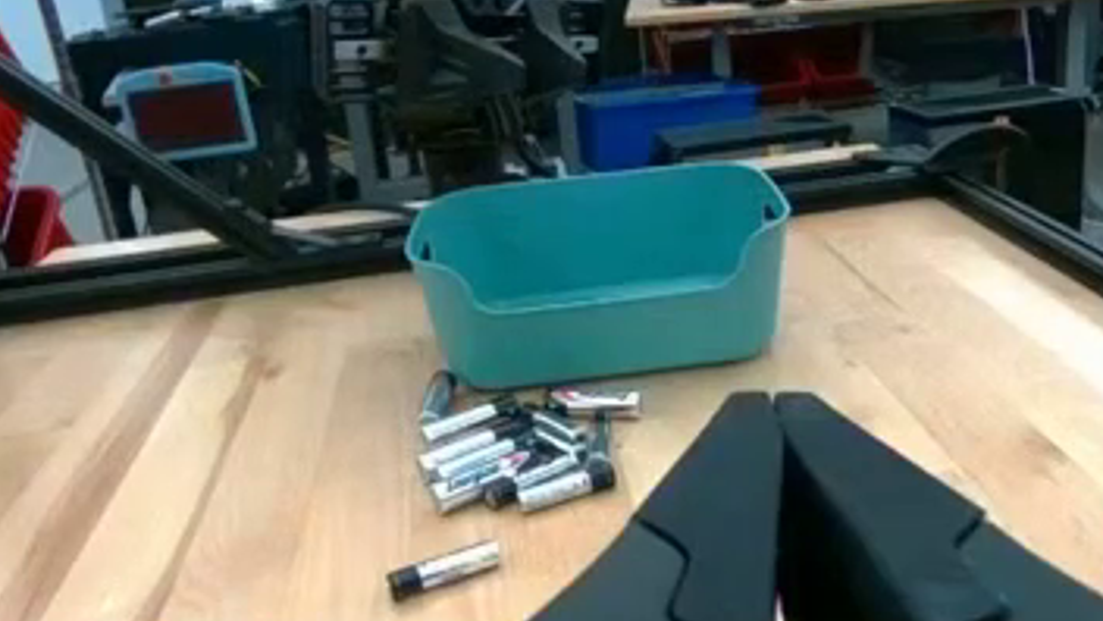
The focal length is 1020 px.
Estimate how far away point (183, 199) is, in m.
0.71
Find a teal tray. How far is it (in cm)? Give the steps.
Location: (656, 296)
Edges: (428, 296), (780, 257)
Span in pixels = √((780 − 428)² + (296 − 257)²) = 354 px
Actual span ≈ 18.4 cm
Depth = focal length × actual span / span in pixels = 1020 × 18.4 / 354 = 53.0 cm
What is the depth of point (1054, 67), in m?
3.56
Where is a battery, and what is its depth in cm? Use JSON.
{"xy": [474, 559], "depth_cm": 39.2}
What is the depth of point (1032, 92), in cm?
280.4
